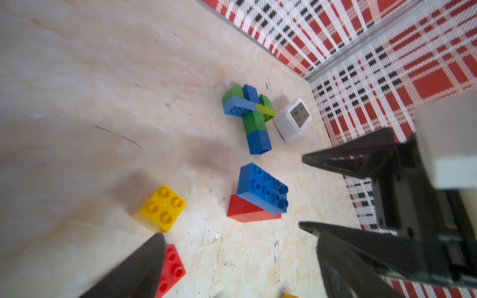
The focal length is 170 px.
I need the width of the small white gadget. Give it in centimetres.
around 7.5 centimeters
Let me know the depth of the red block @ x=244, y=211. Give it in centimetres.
around 22.8 centimeters
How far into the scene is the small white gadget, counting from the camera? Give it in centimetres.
around 40.9 centimeters
